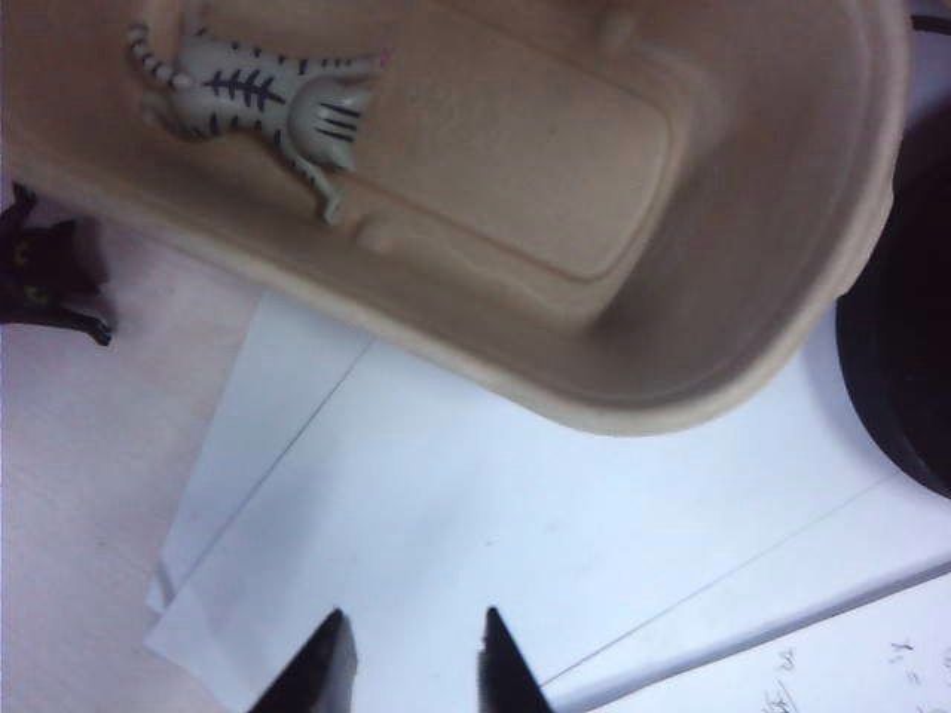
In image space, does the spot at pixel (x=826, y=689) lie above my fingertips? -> No.
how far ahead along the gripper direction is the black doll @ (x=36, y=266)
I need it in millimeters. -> 92 millimeters.
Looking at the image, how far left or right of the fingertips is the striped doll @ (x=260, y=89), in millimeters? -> Left: 46 millimeters.
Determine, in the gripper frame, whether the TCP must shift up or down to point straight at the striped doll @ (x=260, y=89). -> Up.
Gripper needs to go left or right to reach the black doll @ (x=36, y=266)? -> Left.
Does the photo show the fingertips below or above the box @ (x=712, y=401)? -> Below.
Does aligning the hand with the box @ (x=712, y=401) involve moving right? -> Yes.
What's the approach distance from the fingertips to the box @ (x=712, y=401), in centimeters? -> 4.7 centimeters.
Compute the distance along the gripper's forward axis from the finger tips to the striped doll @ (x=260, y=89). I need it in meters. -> 0.106 meters.
